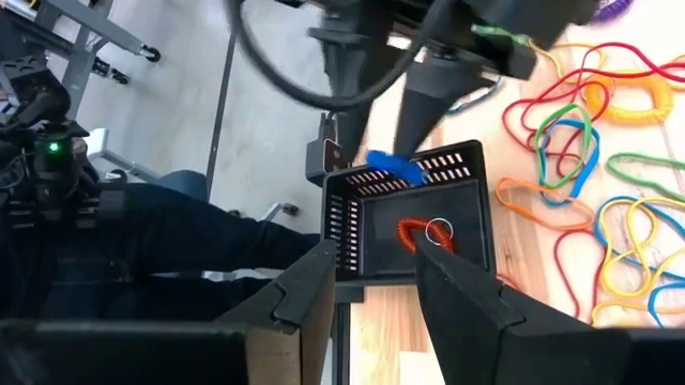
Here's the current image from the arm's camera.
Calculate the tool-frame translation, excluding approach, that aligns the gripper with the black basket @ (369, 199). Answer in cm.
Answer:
1.8 cm right; 8.2 cm down.
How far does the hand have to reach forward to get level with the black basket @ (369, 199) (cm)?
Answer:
25.8 cm.
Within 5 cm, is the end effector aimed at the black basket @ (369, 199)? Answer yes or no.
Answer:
No.
